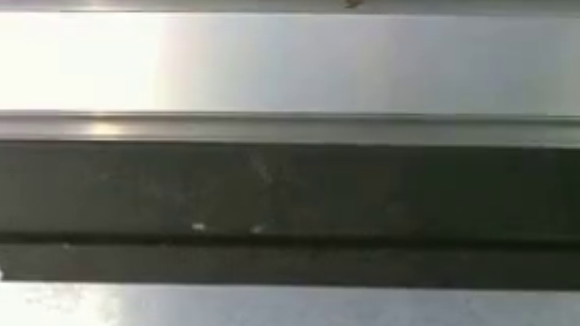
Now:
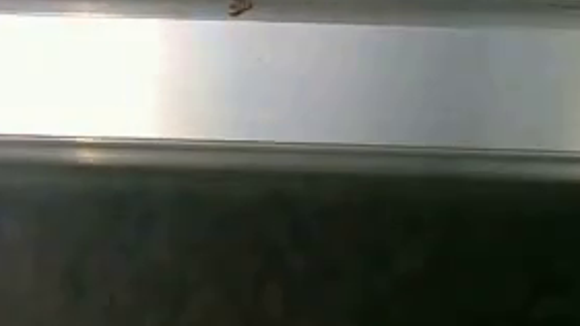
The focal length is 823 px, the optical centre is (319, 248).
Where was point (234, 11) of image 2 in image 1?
[349, 4]
